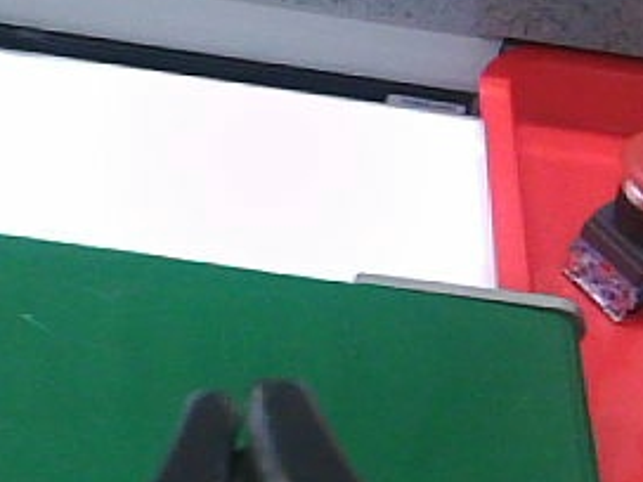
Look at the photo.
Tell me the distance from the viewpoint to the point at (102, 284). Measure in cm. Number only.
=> 37.8
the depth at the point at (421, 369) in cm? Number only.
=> 37.8
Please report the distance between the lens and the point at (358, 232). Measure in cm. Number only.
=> 50.8
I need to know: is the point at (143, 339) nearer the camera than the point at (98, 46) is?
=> Yes.
